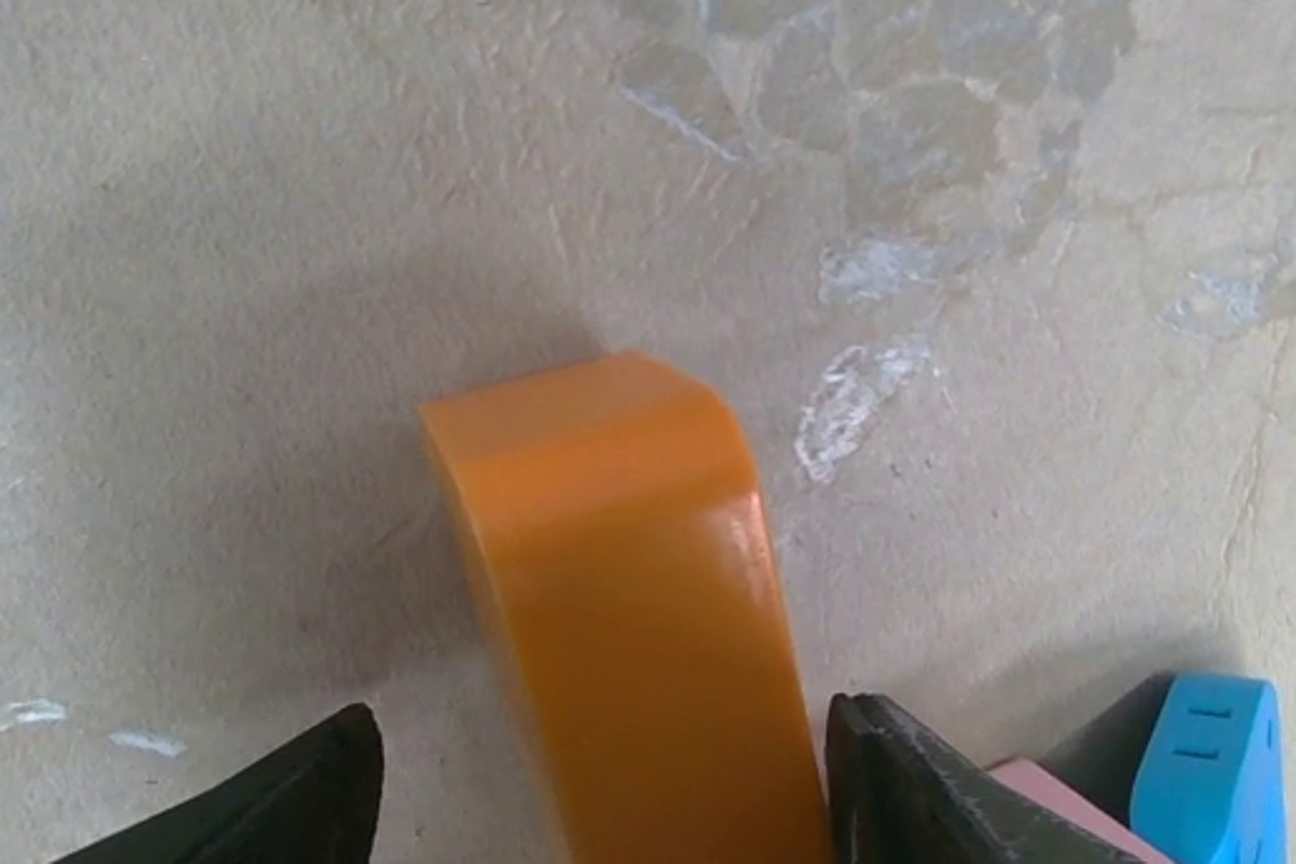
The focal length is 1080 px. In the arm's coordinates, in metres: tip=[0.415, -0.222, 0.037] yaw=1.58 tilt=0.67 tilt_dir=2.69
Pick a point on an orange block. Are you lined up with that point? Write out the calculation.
Orange block: at (596, 473)
Where the gripper would land if lowered straight down: (619, 711)
Error right in the picture ~ -0.010 m
Error up in the picture ~ 0.038 m
Picture right, in the arm's axes = (cos(yaw), sin(yaw)) = (cos(1.58), sin(1.58)) = (-0.009, 1.000)
Picture up, in the arm's axes = (-sin(yaw), cos(yaw)) = (-1.000, -0.009)
Move = error right * picture right + error up * picture up = -0.010 * (-0.009, 1.000) + 0.038 * (-1.000, -0.009) = (-0.038, -0.010) m
New position = tip + move = (0.415, -0.222) + (-0.038, -0.010) = (0.377, -0.232) m
Length of the move = sqrt((-0.038)**2 + (-0.010)**2) = 0.039 m
Lined up (within 0.02 m)? 0.039 >= 0.02, so no
